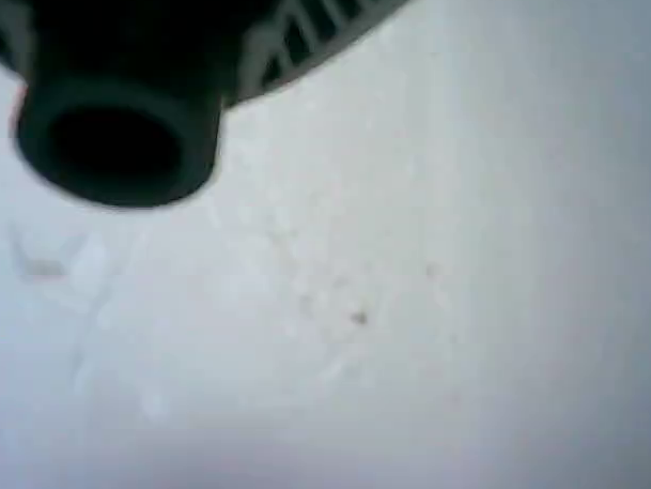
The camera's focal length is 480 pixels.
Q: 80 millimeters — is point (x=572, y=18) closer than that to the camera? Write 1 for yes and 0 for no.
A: 0
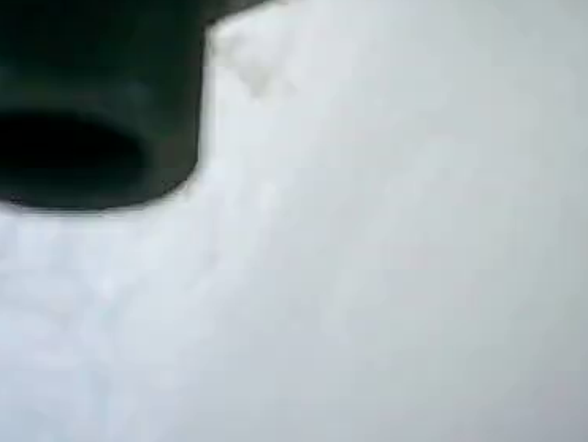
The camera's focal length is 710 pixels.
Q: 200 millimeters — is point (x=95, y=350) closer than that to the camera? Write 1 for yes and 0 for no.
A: 0
